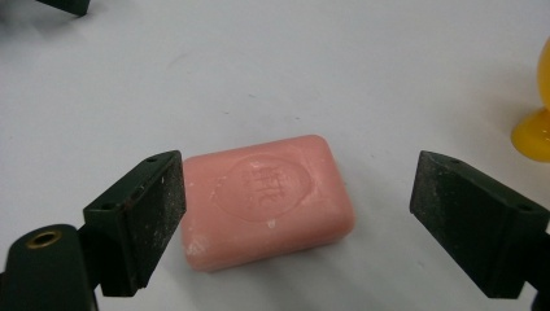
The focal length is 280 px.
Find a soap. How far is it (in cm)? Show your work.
Pixel: (266, 197)
Edges: (252, 145), (274, 256)
Size in pixels = sqrt((274 - 252)**2 + (256 - 145)**2) = 113 px
Physical size ~ 5.4 cm
Distance from the camera = focal length * physical size / size in pixels = 280 * 5.4 / 113 = 13.4 cm
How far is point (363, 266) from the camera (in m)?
0.14
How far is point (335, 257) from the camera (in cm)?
14.0
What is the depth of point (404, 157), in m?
0.17
